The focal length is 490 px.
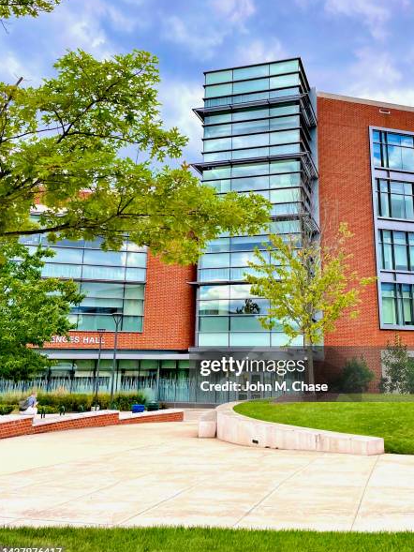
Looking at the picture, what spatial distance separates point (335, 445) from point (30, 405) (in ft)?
46.2

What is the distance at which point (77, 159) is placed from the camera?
18.3ft

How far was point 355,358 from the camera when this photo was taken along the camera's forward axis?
28297 millimetres

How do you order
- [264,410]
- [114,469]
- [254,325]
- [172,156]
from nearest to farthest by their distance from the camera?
[172,156]
[114,469]
[264,410]
[254,325]

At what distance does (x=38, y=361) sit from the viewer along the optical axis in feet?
89.0

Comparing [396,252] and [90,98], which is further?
[396,252]

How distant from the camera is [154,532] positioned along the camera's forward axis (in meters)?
5.08

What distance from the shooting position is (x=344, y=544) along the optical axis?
468cm

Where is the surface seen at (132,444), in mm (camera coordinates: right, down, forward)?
(-2157, 4883, 14292)

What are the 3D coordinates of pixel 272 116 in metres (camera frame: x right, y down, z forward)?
(5.33, -13.05, 40.51)

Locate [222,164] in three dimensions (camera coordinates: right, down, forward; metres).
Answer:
(1.28, -9.23, 40.94)

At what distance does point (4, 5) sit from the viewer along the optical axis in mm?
6330

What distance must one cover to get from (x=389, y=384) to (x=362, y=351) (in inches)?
319

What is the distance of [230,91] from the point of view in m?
42.0

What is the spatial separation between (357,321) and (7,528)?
115 ft

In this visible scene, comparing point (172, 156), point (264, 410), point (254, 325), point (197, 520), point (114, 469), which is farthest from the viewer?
point (254, 325)

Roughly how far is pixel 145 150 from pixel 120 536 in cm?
501

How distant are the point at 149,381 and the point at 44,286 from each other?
14.1 meters

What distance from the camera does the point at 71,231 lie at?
660cm

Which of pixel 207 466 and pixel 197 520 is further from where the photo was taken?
pixel 207 466

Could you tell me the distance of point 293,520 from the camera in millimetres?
5677

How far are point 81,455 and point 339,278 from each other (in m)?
15.0

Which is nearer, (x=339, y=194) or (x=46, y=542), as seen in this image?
(x=46, y=542)
